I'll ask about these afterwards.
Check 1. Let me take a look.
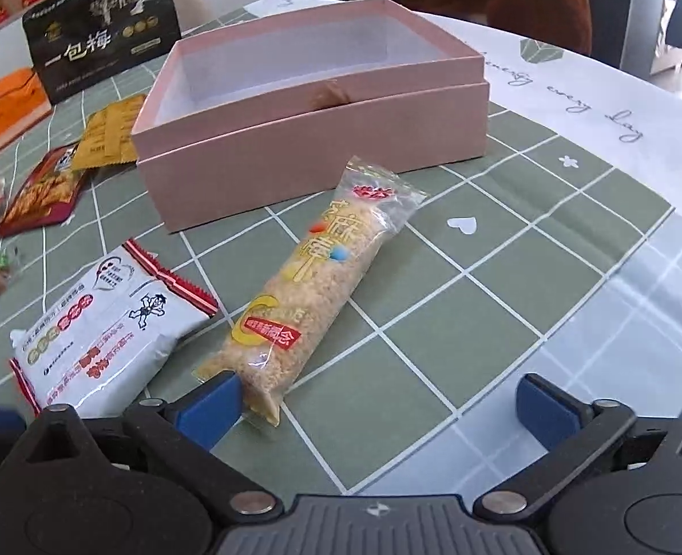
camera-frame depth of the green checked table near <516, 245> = 0.201m.
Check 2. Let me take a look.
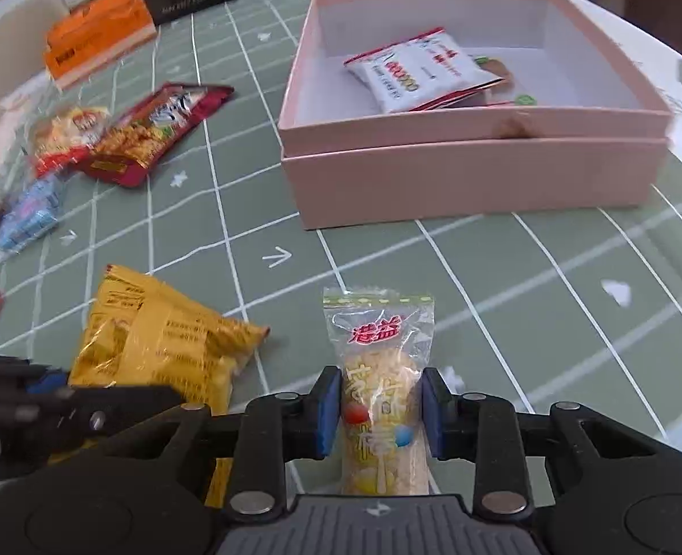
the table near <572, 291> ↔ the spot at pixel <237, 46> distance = 0.393m.
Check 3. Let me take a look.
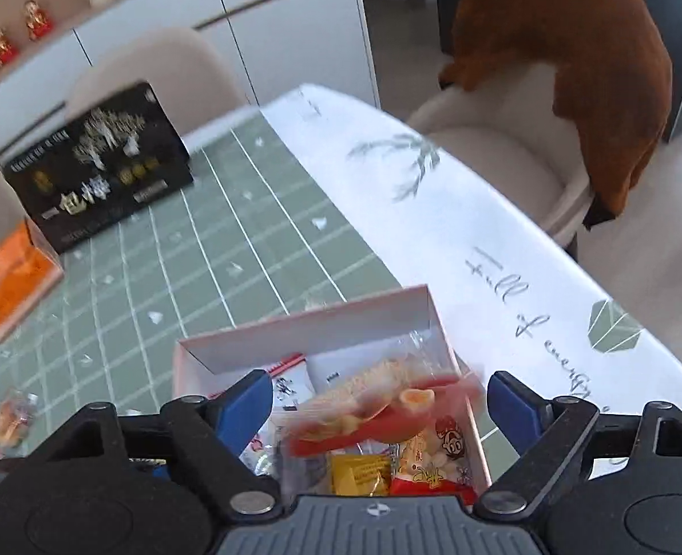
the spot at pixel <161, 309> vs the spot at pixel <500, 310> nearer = The spot at pixel <500, 310>.
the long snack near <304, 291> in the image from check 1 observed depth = 0.171m.
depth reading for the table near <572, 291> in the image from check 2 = 0.187m.
